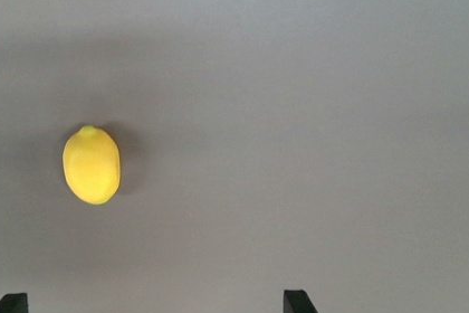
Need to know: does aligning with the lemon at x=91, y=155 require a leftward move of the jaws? Yes.
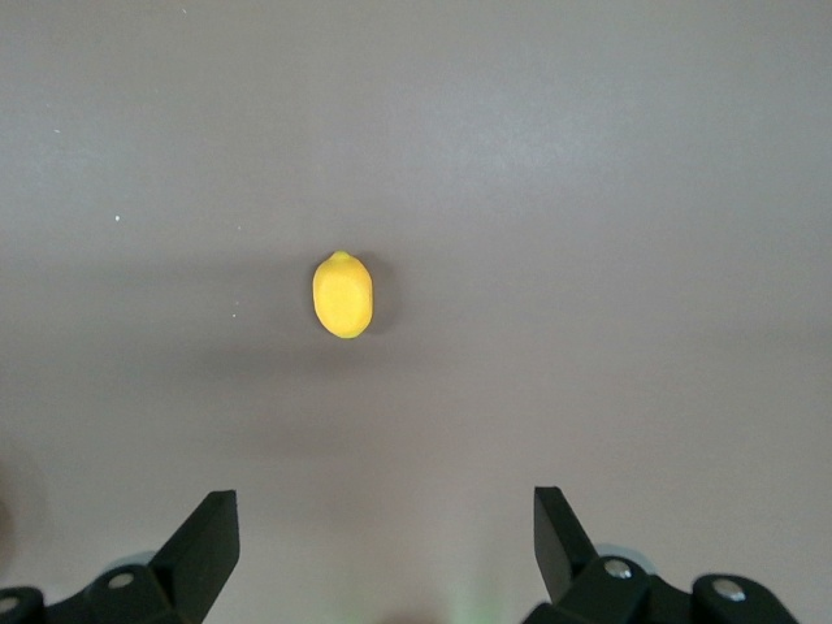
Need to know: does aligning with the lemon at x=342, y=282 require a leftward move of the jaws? Yes.
